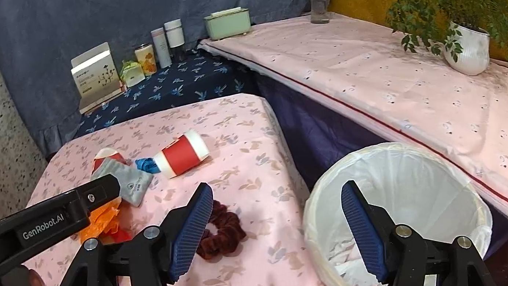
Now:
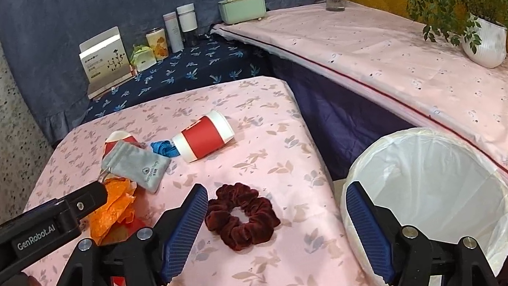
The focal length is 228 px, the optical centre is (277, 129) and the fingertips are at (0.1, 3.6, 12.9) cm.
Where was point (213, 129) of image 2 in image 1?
[190, 148]
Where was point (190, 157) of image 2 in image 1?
[169, 174]
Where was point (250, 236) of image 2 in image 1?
[218, 247]
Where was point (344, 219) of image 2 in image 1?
[305, 233]
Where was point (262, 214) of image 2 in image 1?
[229, 227]
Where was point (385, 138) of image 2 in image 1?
[353, 154]
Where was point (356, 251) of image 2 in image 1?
[318, 263]
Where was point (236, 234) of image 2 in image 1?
[205, 245]
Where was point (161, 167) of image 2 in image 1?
[144, 182]
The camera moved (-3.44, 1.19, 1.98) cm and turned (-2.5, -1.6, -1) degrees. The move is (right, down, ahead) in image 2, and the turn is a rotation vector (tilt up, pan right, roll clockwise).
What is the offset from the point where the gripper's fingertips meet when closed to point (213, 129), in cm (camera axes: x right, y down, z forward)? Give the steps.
Match in image 1: (190, 148)
Lens distortion: too large to triangulate
Depth ≈ 32.5 cm
Right of the camera ≈ -9.4 cm
Down from the camera ≈ 0.1 cm
Offset = (right, down, depth) − fingertips = (-9.4, 0.1, 32.5) − (0.1, 3.6, 12.9) = (-9.5, -3.5, 19.6) cm
Would the fingertips close on that exact spot? no
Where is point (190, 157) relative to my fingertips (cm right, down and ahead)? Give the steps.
Match in image 1: (169, 174)
Lens distortion: too large to triangulate
Depth ≈ 31.7 cm
Right of the camera ≈ -12.9 cm
Down from the camera ≈ 4.2 cm
Offset = (right, down, depth) − fingertips = (-12.9, 4.2, 31.7) − (0.1, 3.6, 12.9) = (-13.0, 0.6, 18.8) cm
Would the fingertips close on that exact spot? no
